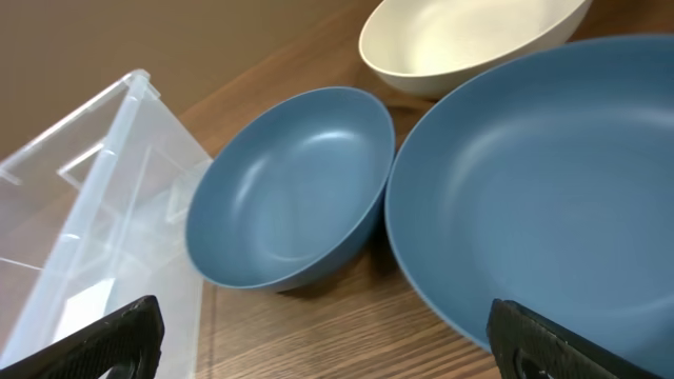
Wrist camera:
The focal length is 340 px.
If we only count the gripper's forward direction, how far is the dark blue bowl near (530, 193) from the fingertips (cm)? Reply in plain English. The along-axis distance from the fingertips to the dark blue bowl near (530, 193) works out to 13.2 centimetres.
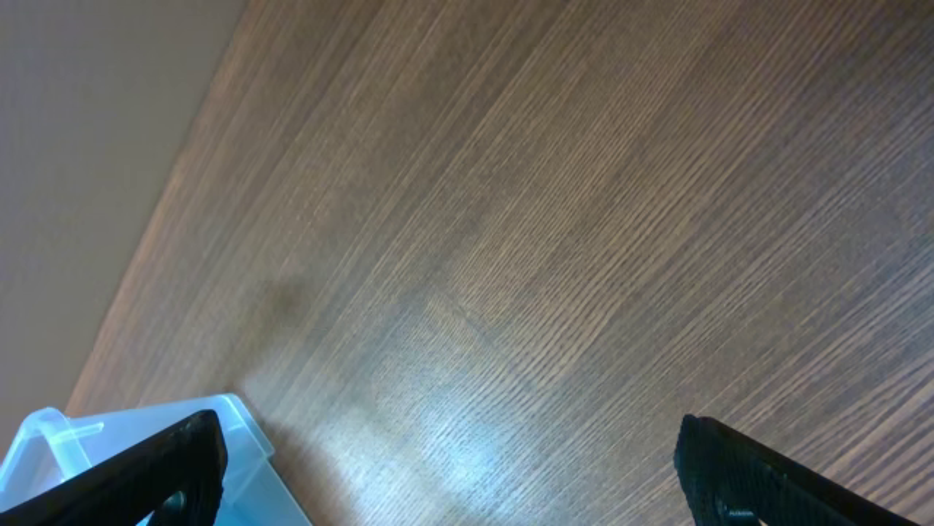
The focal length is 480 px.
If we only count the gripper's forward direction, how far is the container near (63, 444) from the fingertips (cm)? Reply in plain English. The along-axis distance from the fingertips to the container near (63, 444) works out to 13.7 centimetres.
